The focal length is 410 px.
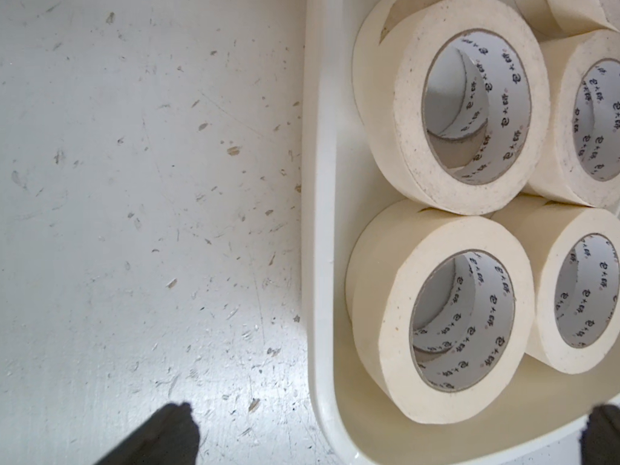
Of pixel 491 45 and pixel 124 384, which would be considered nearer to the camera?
pixel 491 45

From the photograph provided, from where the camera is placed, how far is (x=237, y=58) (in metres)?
0.23

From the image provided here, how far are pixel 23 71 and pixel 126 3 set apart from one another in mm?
53

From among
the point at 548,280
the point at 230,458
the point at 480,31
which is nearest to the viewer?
the point at 480,31

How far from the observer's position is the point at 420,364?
0.858 feet

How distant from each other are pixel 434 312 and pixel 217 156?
0.19 meters

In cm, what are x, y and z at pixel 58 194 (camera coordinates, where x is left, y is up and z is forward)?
(11.7, 1.9, 22.4)

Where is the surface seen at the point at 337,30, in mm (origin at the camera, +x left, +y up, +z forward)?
(-12, 76, 157)

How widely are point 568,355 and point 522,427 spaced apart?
59 mm

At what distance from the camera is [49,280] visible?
0.23 meters

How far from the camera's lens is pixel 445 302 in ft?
1.02

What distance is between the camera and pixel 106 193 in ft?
0.75

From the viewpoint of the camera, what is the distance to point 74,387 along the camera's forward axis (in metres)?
0.24

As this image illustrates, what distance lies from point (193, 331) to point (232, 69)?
14.2cm

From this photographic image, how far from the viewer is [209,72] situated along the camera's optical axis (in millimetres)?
232

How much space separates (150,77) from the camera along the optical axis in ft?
0.73

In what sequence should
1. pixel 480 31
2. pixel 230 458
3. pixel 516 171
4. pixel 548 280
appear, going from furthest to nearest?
pixel 230 458 > pixel 548 280 > pixel 516 171 > pixel 480 31

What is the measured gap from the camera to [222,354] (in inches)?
10.44

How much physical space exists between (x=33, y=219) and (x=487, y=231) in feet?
0.76

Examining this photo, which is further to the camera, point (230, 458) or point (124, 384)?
point (230, 458)

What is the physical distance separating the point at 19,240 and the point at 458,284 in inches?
10.46

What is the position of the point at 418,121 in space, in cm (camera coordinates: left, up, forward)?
(-5.7, 5.4, 19.7)

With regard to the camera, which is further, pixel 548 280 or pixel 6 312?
pixel 548 280
